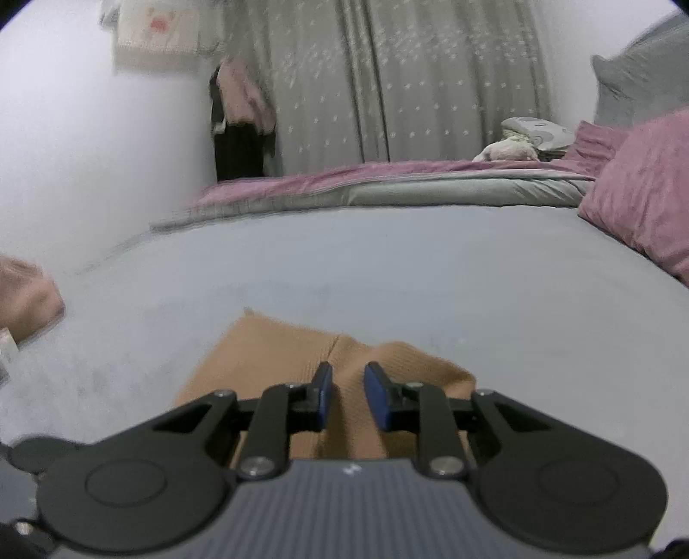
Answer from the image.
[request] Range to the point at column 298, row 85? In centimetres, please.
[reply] The point at column 298, row 85 sits about 204.8 cm away.
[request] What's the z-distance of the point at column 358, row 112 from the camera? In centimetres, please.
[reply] 205.4 cm from the camera.
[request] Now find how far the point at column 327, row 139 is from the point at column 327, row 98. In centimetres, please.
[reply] Approximately 33.5 cm.
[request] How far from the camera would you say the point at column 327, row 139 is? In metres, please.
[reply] I'd say 2.173 m.
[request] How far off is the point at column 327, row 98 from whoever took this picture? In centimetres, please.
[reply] Looks like 204.1 cm.
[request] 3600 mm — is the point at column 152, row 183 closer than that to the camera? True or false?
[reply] True
